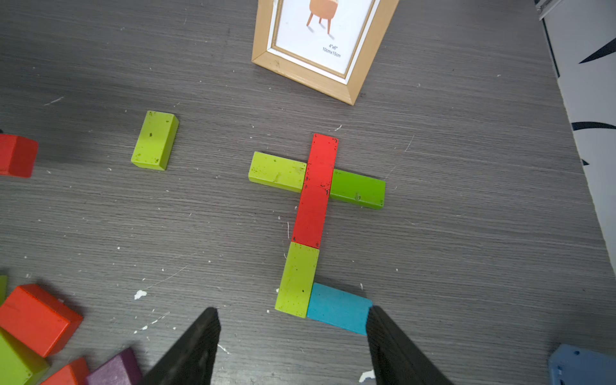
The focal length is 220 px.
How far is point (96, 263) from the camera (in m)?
0.208
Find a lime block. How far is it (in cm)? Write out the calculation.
Location: (297, 280)
Opposite edges: (282, 276), (313, 283)
Apparent size = sqrt((313 - 282)^2 + (283 - 276)^2) = 32 px
Real size: about 2.9 cm
Distance from the camera = focal length * real size / apparent size = 220 * 2.9 / 32 = 19.9 cm
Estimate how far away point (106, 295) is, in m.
0.200
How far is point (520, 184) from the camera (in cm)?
25.5
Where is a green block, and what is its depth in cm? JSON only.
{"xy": [358, 190], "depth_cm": 22.9}
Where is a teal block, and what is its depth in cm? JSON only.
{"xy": [338, 308], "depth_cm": 19.7}
